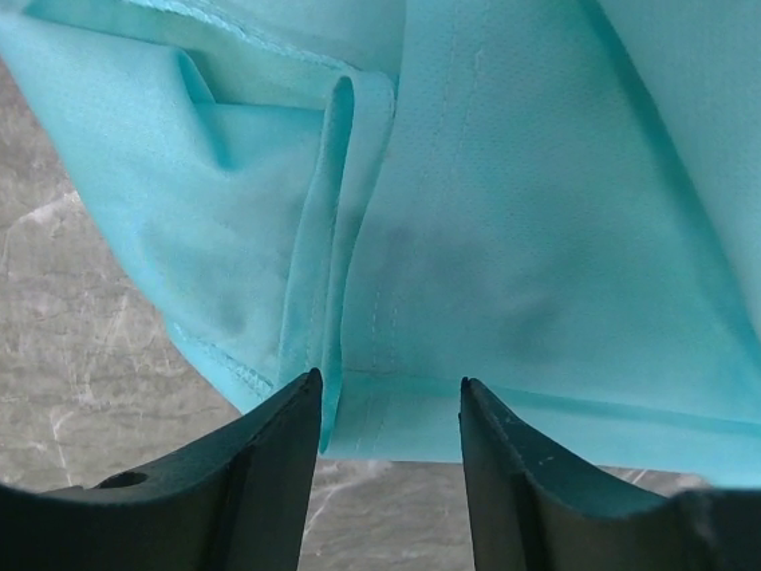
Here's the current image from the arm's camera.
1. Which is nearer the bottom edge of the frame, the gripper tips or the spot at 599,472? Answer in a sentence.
The spot at 599,472 is nearer the bottom of the frame than the gripper tips.
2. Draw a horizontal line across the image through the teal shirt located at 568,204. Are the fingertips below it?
Yes.
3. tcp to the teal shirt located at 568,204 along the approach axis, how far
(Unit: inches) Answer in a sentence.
Depth-wise, along the approach, the teal shirt located at 568,204 lies in front of the fingers by 1.3 inches.
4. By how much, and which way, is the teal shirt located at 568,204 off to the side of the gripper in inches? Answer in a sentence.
The off-center distance of the teal shirt located at 568,204 from the gripper centerline is 1.9 inches to the right.
